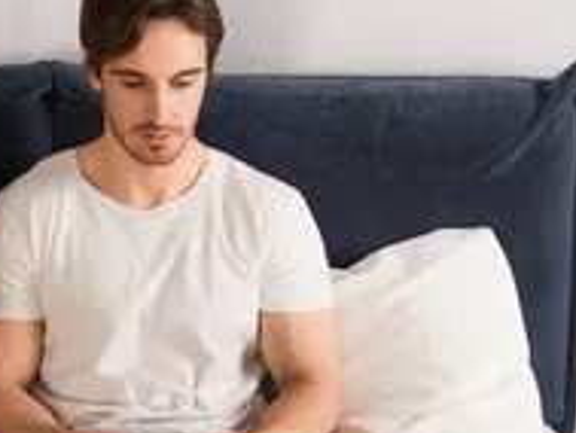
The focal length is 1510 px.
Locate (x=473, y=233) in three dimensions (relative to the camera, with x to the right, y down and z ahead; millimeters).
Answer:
(216, 20, 1849)

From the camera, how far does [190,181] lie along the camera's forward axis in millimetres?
1611

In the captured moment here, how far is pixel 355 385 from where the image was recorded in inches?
68.6

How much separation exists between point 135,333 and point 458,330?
390 millimetres

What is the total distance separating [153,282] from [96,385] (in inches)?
5.1

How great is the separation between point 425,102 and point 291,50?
188mm

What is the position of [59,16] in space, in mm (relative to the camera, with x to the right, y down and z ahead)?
(-280, -247, 1857)

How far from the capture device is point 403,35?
1.93 meters

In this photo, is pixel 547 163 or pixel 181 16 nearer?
pixel 181 16

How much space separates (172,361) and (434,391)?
31 centimetres

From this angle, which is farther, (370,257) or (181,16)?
(370,257)

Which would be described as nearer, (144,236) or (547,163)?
(144,236)

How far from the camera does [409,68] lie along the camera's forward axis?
1.95m

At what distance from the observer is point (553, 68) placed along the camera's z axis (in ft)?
6.50

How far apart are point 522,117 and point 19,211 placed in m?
0.63

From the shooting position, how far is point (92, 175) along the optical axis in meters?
1.61

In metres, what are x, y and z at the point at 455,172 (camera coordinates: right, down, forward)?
(0.20, -0.05, 1.85)

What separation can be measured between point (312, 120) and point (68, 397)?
45cm

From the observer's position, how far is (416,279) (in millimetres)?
1790

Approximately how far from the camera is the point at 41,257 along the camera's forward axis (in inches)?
62.6

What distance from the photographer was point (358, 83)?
185 cm
